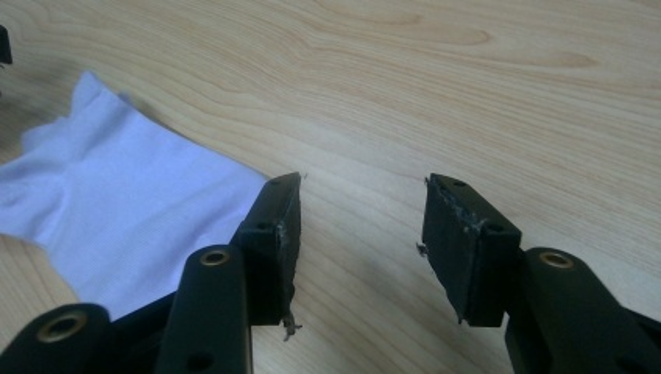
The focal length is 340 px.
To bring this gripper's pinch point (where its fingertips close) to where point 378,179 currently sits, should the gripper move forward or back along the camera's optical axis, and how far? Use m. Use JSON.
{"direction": "forward", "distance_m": 0.042}

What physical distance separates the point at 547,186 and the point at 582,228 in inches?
0.80

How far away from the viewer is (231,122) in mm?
190

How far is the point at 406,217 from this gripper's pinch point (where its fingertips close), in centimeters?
4.0

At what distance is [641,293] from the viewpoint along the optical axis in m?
0.115

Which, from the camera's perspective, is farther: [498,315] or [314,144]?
[314,144]

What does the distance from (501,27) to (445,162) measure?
3.73 inches

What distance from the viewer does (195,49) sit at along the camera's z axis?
22.9cm

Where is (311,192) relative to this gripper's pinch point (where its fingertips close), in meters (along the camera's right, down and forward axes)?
(-0.018, -0.004, 0.046)

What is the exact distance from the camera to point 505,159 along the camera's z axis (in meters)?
0.148

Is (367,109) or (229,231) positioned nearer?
(229,231)

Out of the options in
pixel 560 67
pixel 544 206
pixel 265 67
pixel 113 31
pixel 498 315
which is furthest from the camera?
pixel 113 31

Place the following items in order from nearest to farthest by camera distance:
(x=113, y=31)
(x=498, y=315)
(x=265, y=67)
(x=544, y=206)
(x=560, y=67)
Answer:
(x=498, y=315), (x=544, y=206), (x=560, y=67), (x=265, y=67), (x=113, y=31)

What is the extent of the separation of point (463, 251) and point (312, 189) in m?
0.093

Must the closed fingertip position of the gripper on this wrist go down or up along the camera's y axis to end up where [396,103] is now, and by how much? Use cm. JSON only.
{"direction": "up", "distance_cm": 4.9}

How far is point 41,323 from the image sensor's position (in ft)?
0.183

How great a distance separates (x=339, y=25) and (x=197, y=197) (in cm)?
13.6

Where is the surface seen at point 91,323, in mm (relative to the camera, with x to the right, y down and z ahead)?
(-39, 23, 56)

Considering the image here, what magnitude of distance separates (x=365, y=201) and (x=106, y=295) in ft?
0.393

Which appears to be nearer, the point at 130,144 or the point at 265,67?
the point at 130,144

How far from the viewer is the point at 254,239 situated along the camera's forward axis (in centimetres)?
7.5

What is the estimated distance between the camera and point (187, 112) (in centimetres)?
20.0

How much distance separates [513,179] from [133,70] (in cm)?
24.2

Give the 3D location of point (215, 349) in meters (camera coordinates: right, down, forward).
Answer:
(-0.017, 0.024, 0.050)

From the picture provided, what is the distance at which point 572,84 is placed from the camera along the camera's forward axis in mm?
160

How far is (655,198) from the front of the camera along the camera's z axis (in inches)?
5.08

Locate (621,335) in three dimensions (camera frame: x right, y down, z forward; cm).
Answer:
(4.3, 2.2, 5.0)
